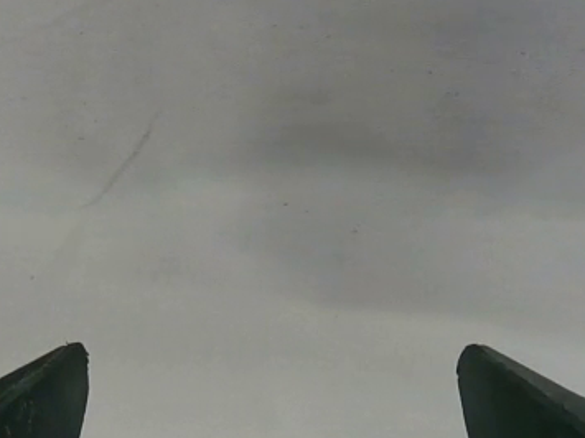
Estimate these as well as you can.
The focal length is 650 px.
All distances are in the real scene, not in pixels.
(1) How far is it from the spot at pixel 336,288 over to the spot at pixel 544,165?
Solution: 7.3 cm.
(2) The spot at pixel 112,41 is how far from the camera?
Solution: 16.7 cm.
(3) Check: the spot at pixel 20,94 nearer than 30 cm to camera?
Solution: Yes.
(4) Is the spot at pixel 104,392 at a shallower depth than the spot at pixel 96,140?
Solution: No.
